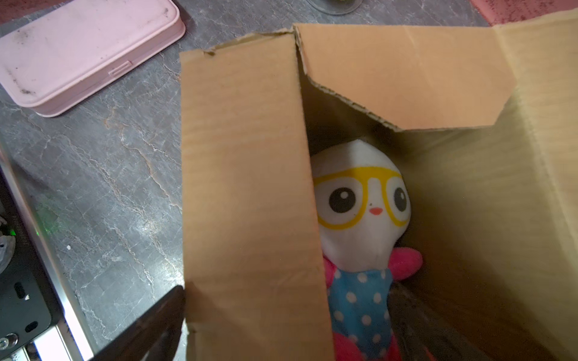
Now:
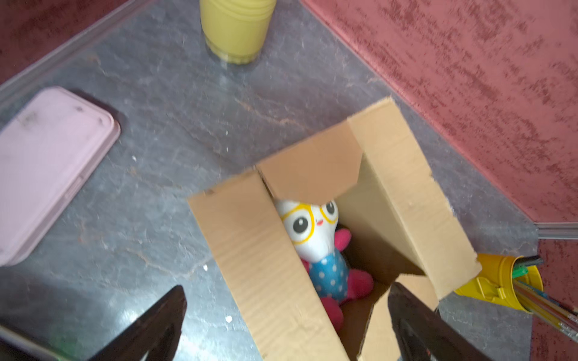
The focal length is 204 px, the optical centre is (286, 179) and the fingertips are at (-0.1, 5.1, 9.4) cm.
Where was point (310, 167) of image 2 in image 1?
[397, 64]
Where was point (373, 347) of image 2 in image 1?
out of view
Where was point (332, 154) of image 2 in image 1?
[449, 62]
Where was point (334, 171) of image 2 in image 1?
[445, 87]
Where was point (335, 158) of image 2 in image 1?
[453, 70]
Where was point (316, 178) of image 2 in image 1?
[403, 84]
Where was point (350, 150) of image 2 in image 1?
[489, 71]
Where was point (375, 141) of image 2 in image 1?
[551, 77]
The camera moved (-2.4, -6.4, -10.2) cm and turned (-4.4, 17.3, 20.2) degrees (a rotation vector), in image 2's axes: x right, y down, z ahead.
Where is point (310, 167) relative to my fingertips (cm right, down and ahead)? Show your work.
In image 1: (397, 64)
Lens distortion: small
Corrected for the turn = (397, 64) rotated by (4.4, -17.3, -20.2) degrees = (285, 33)
Parallax in y = 33 - 167 = -134 px
Pixels from centre = 33 - 179 = -146 px
Depth = (focal length * move down - pixels from centre * move ahead) / parallax = (204 * (-6.4) - (-146) * (-10.2)) / (-134) = (-1305.6 - 1489.2) / (-134) = -2794.8 / (-134) = 20.9 cm
Right of the camera = (x - centre x) * depth / focal length = (310 - 286) * 20.9 / 204 = 2.5 cm
Down from the camera = (y - centre y) * depth / focal length = (167 - 179) * 20.9 / 204 = -1.2 cm
From the fingertips = (right, down, depth) - fingertips = (2.5, -1.2, 20.9) - (-0.1, 5.1, 9.4) = (2.6, -6.3, 11.5) cm
Would the fingertips close on that exact spot? no
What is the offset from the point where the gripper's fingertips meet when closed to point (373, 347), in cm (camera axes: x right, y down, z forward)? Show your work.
In image 1: out of view, so can't triangulate
Estimated depth ≈ 18.5 cm
Right of the camera ≈ 7.9 cm
Down from the camera ≈ 14.3 cm
From the fingertips = (right, down, depth) - fingertips = (7.9, 14.3, 18.5) - (-0.1, 5.1, 9.4) = (8.0, 9.2, 9.1) cm
Would the fingertips close on that exact spot? no
